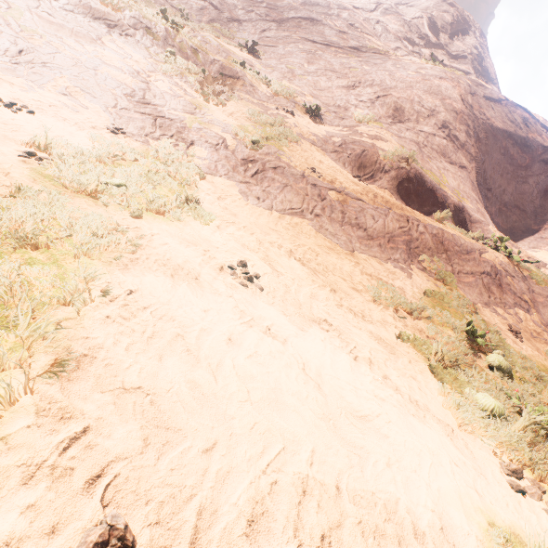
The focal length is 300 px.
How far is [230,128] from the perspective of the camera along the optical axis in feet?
26.6

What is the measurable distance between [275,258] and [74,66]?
7.49 m

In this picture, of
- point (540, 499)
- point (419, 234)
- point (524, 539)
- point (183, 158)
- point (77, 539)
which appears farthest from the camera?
point (419, 234)

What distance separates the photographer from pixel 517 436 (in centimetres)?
322

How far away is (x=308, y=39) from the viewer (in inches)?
722

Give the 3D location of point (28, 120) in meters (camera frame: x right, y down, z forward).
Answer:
(-4.50, -2.82, 5.41)

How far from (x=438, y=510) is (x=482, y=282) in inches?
299

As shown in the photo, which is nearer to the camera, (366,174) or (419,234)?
(419,234)

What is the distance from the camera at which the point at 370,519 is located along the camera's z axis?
1.80 meters

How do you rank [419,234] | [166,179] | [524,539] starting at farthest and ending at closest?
[419,234] > [166,179] > [524,539]

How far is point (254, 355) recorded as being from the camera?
267 cm

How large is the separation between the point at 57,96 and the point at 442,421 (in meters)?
9.37

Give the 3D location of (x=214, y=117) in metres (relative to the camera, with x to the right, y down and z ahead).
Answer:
(-1.69, -4.41, 8.32)

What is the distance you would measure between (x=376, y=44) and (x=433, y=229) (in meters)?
20.1

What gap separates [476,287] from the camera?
311 inches

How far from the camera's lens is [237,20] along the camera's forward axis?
18966mm

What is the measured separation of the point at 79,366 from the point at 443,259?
8.45 metres

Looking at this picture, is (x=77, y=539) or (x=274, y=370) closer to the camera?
(x=77, y=539)

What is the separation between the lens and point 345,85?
46.5ft

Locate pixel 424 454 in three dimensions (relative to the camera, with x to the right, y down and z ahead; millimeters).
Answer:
(1253, 1509, 2501)

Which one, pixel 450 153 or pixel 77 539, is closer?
pixel 77 539

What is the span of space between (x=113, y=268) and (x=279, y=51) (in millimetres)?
18313

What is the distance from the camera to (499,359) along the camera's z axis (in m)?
5.00
